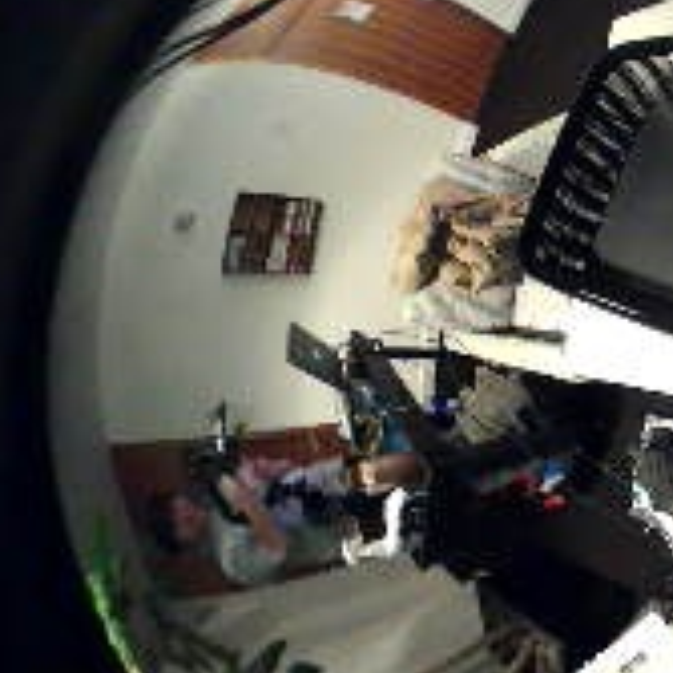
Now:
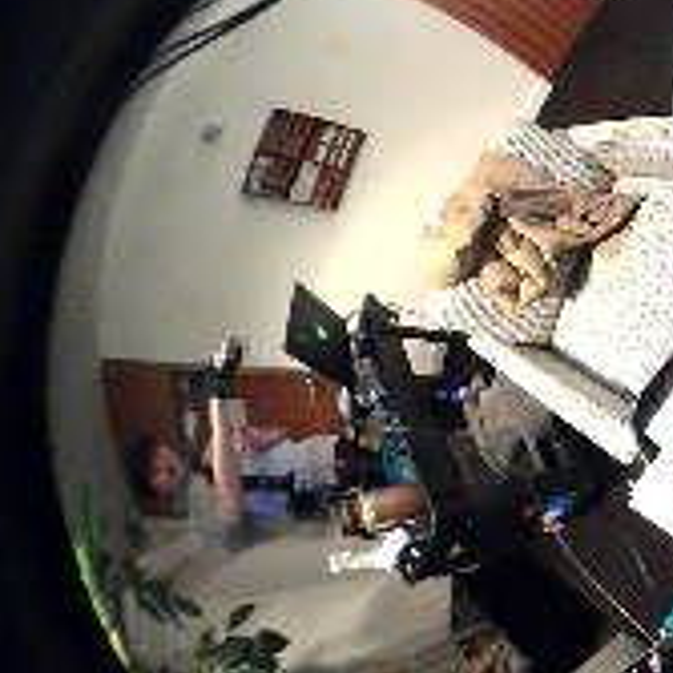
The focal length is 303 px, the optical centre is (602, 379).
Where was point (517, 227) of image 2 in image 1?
[460, 230]
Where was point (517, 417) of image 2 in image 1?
[499, 398]
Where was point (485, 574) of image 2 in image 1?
[510, 574]
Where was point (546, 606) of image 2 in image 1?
[572, 592]
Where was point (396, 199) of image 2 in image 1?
[362, 256]
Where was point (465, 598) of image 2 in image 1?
[494, 602]
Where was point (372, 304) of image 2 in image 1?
[357, 337]
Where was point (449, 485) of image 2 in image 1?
[442, 447]
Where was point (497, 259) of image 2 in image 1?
[450, 260]
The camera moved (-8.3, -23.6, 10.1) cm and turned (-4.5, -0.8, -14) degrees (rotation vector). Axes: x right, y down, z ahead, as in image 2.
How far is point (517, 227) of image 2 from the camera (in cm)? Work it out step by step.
Same point in image 1: (460, 230)
Lens distortion: too large to triangulate
Depth ≈ 70.4 cm
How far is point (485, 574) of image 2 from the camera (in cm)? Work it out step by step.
Same point in image 1: (510, 574)
Lens distortion: too large to triangulate
Depth ≈ 127.7 cm
